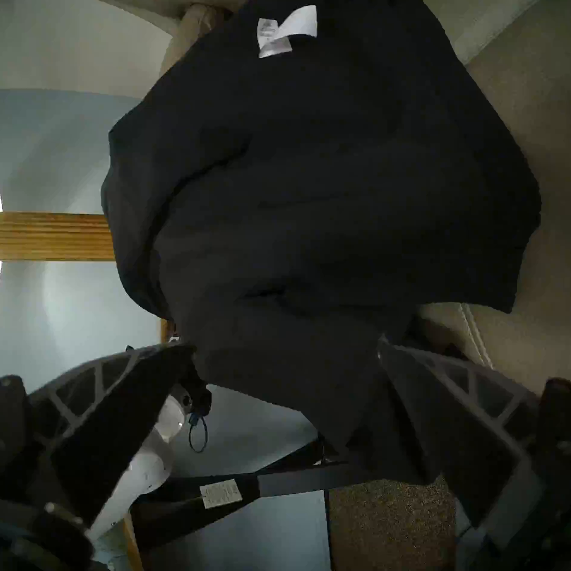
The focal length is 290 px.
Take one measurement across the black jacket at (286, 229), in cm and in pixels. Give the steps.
Actual span ~ 29.0 cm
Edge pixels: (175, 321), (471, 79)
Span in pixels = sqrt((471 - 175)**2 + (321 - 79)**2) = 382 px
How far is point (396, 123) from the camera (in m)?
0.178
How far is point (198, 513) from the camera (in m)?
0.653
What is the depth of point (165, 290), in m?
0.271
